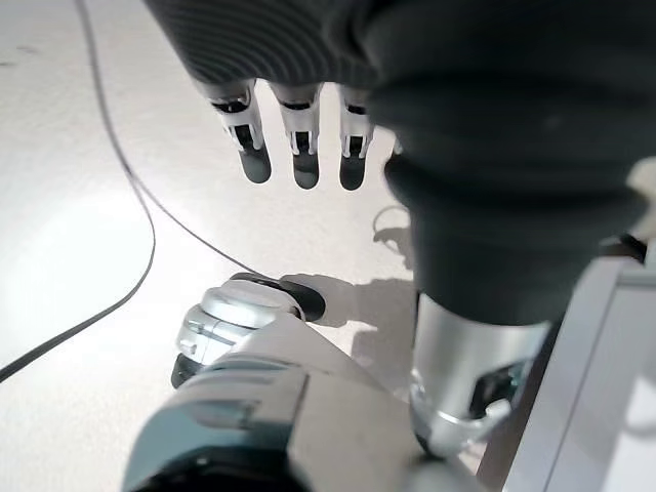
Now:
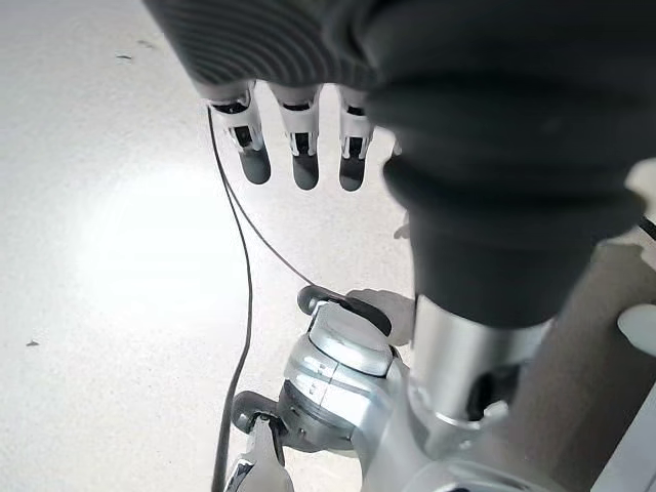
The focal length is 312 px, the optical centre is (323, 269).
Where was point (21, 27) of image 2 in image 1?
out of view
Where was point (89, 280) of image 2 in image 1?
out of view
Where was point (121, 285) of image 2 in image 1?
[23, 302]
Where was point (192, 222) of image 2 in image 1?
[97, 226]
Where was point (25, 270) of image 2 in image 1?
out of view
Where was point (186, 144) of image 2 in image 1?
[81, 146]
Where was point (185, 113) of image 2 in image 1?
[76, 115]
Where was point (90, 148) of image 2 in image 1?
out of view
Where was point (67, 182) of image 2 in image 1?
out of view
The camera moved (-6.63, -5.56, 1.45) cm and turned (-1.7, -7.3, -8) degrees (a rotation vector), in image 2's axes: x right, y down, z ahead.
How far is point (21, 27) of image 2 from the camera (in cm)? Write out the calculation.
In image 1: out of view, so can't triangulate
Estimated depth ≈ 61.1 cm
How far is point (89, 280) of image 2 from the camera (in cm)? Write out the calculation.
In image 1: out of view, so can't triangulate
Estimated depth ≈ 58.3 cm
